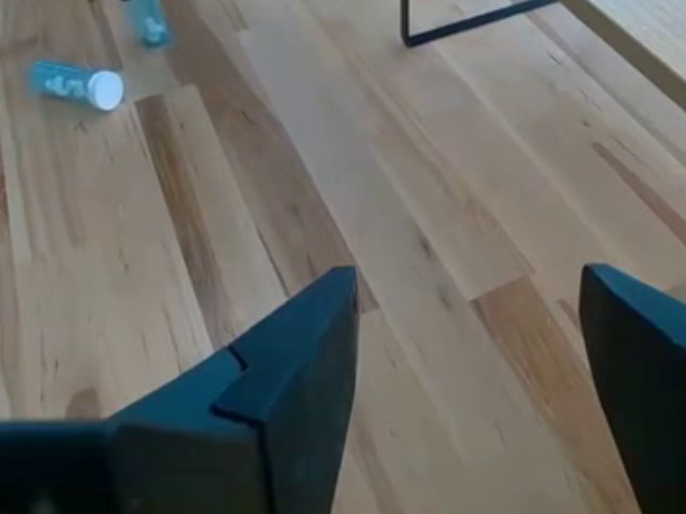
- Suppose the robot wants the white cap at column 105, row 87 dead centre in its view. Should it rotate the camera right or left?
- Left
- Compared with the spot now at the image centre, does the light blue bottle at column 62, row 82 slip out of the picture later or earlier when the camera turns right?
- Earlier
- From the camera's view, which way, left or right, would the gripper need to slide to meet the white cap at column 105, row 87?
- Left
